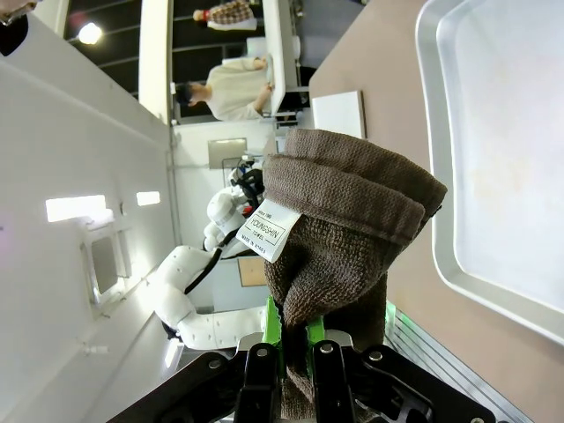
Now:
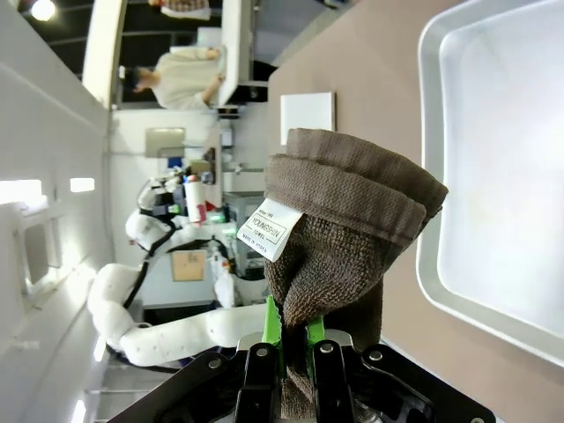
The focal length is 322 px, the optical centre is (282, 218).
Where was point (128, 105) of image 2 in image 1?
[187, 119]
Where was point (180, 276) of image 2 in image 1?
[248, 281]
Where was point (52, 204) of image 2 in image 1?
[118, 218]
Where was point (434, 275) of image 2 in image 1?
[451, 256]
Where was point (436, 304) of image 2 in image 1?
[452, 286]
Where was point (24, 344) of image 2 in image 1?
[92, 349]
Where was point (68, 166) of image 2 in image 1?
[132, 181]
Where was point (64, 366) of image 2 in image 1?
[132, 370]
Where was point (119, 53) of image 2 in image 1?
[171, 69]
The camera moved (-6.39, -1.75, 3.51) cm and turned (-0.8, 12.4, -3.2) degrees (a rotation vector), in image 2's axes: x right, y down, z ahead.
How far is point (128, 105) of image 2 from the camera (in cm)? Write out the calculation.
Match in image 1: (187, 119)
Lens distortion: too large to triangulate
Depth ≈ 509.6 cm
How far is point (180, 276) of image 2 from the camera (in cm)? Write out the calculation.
Match in image 1: (248, 281)
Lens distortion: small
Without the rotation = (248, 281) rotated by (0.8, -12.4, 3.2) degrees = (171, 275)
Parallax in x = 171 − 180 = -9 px, too small to triangulate
Depth ≈ 326.1 cm
